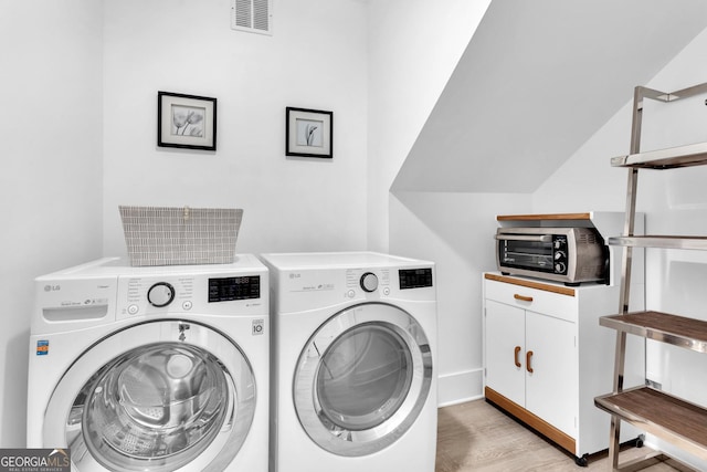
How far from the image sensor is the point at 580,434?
5.52 ft

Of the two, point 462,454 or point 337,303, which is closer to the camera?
point 337,303

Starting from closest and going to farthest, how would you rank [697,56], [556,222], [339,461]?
[339,461] < [697,56] < [556,222]

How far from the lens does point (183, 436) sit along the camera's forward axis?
125 cm

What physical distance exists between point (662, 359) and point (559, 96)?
1416 millimetres

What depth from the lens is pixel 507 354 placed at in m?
2.11

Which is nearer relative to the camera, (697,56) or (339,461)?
(339,461)

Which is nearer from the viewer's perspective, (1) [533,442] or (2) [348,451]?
(2) [348,451]

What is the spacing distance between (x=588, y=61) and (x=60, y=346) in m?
2.40

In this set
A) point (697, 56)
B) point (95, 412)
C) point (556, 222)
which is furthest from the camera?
point (556, 222)

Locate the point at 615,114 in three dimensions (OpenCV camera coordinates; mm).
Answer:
(1448, -671, 2000)

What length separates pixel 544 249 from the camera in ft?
6.39

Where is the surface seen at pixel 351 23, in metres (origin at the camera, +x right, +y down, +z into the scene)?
(-0.01, -1.39, 2.38)

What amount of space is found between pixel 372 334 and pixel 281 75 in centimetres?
164

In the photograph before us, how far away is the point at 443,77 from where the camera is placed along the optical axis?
1.69 m

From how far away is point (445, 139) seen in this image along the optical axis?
195 cm

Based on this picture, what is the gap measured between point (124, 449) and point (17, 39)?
1357 millimetres

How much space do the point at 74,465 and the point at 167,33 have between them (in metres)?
2.00

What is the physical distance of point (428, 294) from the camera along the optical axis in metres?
1.50

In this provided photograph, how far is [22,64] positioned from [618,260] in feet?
8.41

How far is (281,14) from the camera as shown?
220 cm

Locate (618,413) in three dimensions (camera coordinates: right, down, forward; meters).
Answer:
(1.05, 0.70, 1.43)

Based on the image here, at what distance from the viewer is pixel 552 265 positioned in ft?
6.19
